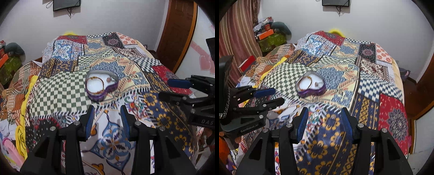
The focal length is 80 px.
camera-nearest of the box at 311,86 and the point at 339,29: the box at 311,86
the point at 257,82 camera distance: 54.9cm
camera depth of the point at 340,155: 12.1cm
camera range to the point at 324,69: 33.9cm
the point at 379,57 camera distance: 46.7cm
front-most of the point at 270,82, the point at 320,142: the point at 320,142
